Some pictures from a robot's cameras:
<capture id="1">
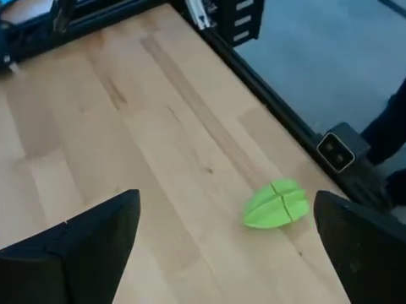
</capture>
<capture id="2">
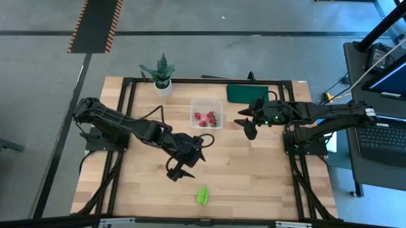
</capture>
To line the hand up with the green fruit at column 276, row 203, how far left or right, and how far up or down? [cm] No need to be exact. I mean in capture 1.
7cm right and 10cm down to line up with the green fruit at column 276, row 203.
